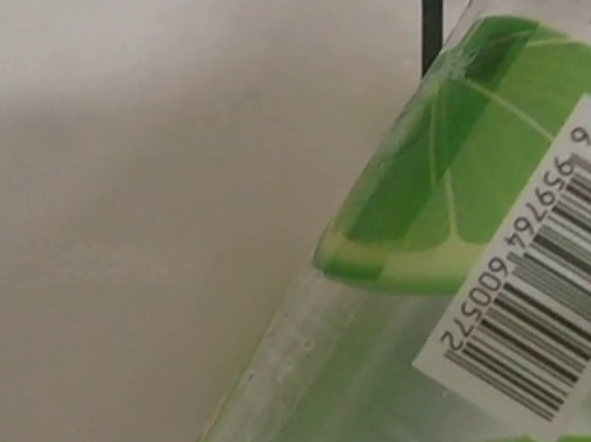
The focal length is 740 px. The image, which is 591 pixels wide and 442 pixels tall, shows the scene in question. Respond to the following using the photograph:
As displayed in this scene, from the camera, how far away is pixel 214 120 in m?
0.14

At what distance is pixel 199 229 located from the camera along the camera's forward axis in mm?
135

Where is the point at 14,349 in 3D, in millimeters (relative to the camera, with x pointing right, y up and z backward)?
(-51, -23, -133)

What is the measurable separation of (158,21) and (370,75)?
1.55 inches

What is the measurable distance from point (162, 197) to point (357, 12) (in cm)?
4.8

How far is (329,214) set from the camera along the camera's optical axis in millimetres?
135

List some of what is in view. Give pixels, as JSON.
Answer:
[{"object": "lime-green label", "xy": [496, 396]}]

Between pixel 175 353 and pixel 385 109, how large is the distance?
0.06 metres

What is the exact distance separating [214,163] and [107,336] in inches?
1.45

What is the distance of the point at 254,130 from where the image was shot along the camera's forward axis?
0.445 ft

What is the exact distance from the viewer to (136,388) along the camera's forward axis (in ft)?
0.44

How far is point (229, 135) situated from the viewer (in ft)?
0.45

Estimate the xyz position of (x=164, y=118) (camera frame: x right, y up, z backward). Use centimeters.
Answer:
(-2.4, 1.8, -13.6)

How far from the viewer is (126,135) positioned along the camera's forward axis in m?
0.14

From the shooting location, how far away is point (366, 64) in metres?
0.14
